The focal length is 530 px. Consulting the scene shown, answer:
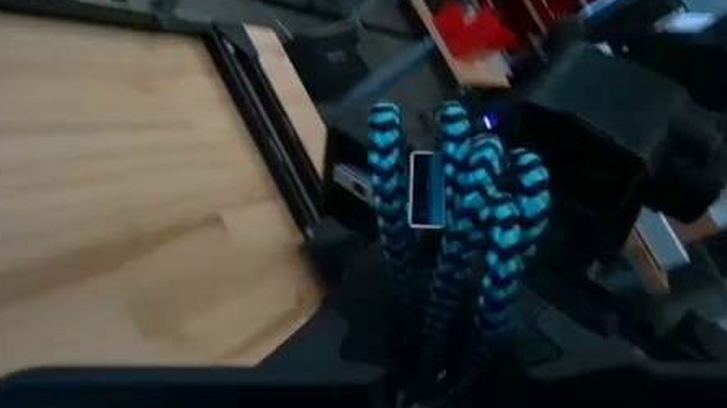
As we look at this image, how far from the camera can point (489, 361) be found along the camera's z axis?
2.77 inches

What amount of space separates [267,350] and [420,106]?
2969mm

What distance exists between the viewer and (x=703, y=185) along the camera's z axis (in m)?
0.164

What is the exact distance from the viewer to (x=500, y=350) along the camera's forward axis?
0.067 metres

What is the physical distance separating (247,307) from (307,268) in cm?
12.2

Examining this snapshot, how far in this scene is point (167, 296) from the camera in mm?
504

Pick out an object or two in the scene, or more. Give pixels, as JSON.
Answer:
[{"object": "connector", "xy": [422, 190]}]

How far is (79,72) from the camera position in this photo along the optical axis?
53.8 cm

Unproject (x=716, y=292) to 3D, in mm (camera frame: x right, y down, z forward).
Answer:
(1830, 461, 2721)

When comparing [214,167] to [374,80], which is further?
[374,80]

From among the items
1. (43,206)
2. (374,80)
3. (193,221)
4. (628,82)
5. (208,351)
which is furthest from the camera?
(374,80)

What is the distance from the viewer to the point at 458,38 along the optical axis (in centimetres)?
202.4

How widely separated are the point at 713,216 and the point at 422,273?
2579mm

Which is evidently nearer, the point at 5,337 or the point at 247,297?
the point at 5,337

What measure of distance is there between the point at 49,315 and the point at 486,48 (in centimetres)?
199.5

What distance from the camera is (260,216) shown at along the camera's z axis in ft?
2.140

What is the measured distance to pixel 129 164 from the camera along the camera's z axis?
53.7cm

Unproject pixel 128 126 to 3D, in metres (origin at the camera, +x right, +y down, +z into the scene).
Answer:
(-0.248, -0.082, 0.556)
